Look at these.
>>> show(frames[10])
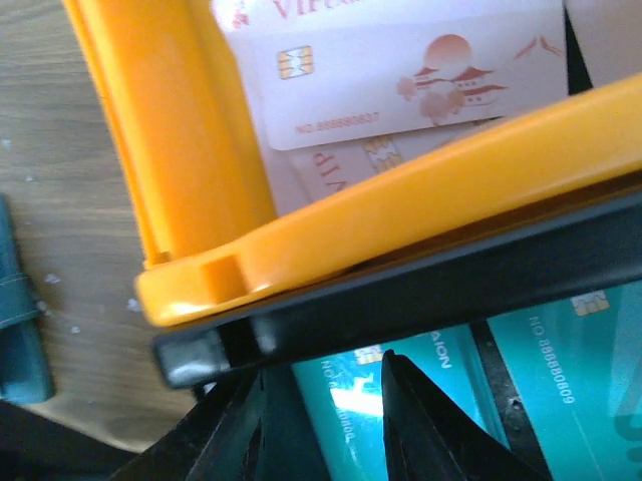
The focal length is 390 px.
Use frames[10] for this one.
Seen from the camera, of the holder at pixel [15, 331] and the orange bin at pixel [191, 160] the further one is the holder.
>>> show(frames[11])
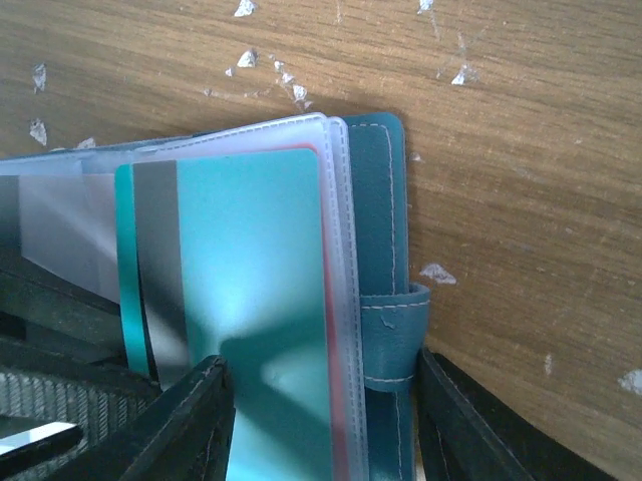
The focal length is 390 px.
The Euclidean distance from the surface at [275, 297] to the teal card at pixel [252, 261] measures 1.0 cm.
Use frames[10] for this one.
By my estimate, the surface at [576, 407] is 10.8 cm from the camera.
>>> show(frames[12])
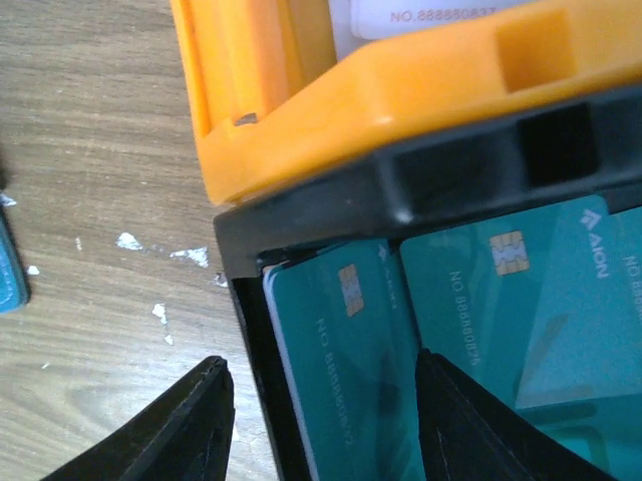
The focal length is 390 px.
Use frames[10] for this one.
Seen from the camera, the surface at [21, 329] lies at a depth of 18.3 cm.
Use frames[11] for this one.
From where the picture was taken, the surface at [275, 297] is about 9.1 cm away.
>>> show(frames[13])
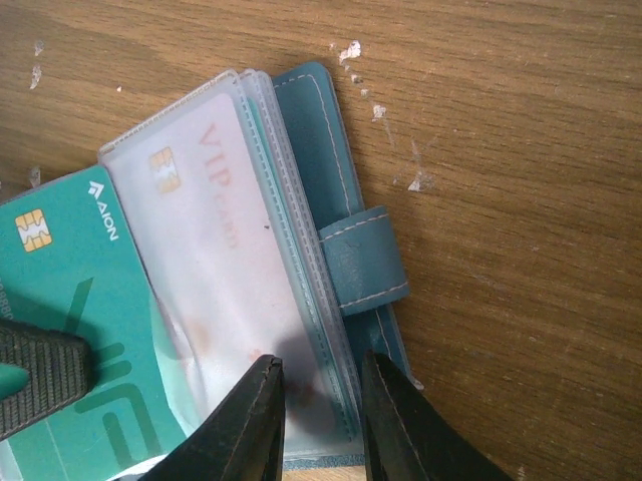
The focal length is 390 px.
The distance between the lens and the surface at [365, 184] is 10.2 cm.
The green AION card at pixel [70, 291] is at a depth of 11.3 cm.
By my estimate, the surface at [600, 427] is 8.3 cm from the camera.
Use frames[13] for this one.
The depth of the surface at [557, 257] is 8.6 cm.
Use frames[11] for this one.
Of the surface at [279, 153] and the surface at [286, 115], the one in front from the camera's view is the surface at [279, 153].
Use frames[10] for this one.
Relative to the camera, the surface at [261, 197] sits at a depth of 13.8 cm.
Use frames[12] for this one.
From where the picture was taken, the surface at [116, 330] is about 13.5 cm away.
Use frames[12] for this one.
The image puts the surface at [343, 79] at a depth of 4.6 cm.
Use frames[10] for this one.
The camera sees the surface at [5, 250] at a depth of 18.4 cm.
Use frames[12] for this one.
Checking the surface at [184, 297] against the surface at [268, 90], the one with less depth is the surface at [268, 90].
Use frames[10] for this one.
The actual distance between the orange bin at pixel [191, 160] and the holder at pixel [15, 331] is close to 13.8 cm.
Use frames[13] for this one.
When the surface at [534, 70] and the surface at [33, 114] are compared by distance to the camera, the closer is the surface at [534, 70].
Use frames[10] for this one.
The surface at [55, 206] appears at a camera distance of 17.8 cm.
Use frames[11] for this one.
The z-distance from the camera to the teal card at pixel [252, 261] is 9.2 cm.
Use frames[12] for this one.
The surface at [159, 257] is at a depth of 13.0 cm.
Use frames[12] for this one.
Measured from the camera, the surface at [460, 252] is 10.7 cm away.
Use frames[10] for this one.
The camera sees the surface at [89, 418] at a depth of 18.4 cm.
